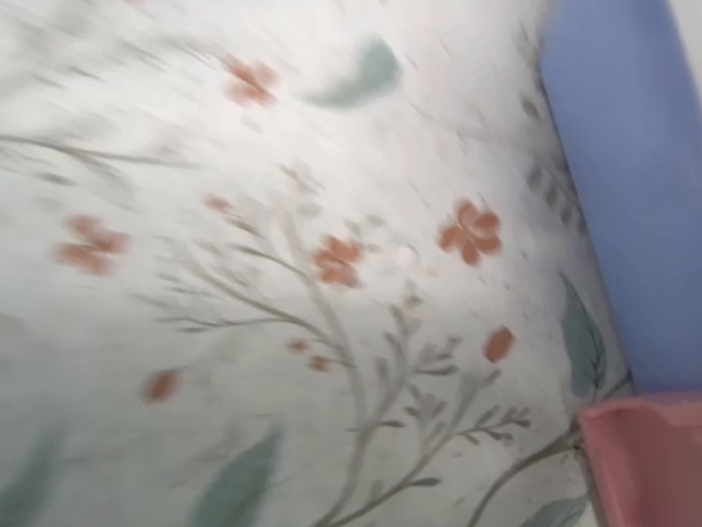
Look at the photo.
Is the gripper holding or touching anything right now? I can't tell for sure, as no clear grip on an object is visible.
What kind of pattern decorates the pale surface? Flowers, leaves and branching stems
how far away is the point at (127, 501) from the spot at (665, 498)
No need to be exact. Approximately 5 in.
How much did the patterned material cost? The photo can't tell us that.
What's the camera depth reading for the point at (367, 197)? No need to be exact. Approximately 6 in.
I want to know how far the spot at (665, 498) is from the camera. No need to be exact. Approximately 4 in.
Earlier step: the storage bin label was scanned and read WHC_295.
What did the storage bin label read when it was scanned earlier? WHC_295
